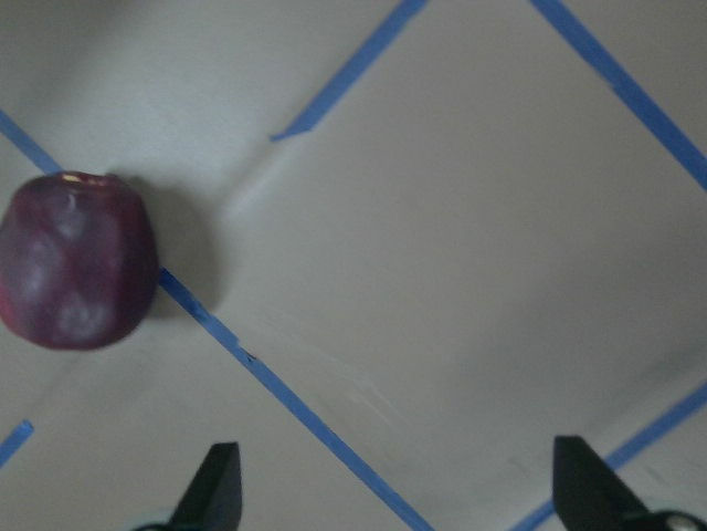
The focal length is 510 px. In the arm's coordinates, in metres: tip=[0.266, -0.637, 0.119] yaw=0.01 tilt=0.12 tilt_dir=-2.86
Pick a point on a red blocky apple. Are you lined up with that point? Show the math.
Red blocky apple: at (80, 266)
Spot straight below the gripper: (402, 339)
Offset right in the picture ≈ -0.143 m
Offset up in the picture ≈ 0.049 m
Picture right, in the arm's axes = (cos(yaw), sin(yaw)) = (cos(0.01), sin(0.01)) = (1.000, 0.010)
Picture up, in the arm's axes = (-sin(yaw), cos(yaw)) = (-0.010, 1.000)
Move = offset right × picture right + offset up × picture up = -0.143 × (1.000, 0.010) + 0.049 × (-0.010, 1.000) = (-0.143, 0.048) m
New position = tip + move = (0.266, -0.637) + (-0.143, 0.048) = (0.123, -0.589) m
Length of the move = √((-0.143)² + 0.048²) = 0.151 m
Lined up (within 0.02 m)? 0.151 ≥ 0.02, so no
